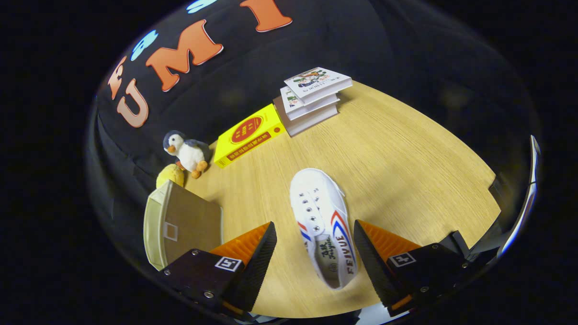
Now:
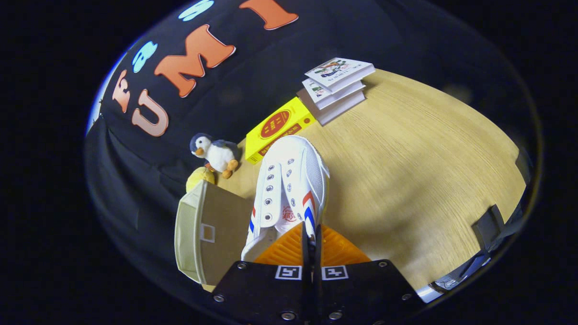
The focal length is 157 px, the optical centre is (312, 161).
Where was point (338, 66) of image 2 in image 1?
[317, 77]
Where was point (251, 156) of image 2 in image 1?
[220, 160]
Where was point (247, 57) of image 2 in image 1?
[233, 57]
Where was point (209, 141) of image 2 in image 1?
[181, 139]
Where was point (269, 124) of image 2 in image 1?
[241, 129]
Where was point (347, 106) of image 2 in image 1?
[318, 120]
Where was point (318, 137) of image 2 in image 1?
[285, 148]
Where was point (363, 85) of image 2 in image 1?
[337, 99]
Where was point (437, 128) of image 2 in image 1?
[405, 149]
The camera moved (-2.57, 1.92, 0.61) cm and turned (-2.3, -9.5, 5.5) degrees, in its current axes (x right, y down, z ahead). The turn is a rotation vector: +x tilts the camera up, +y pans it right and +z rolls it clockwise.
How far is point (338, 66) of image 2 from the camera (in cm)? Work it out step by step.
In image 1: (317, 77)
Lens distortion: too large to triangulate
Depth by eye ≈ 41.8 cm
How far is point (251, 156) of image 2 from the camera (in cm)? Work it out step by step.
In image 1: (220, 160)
Lens distortion: too large to triangulate
Depth by eye ≈ 47.4 cm
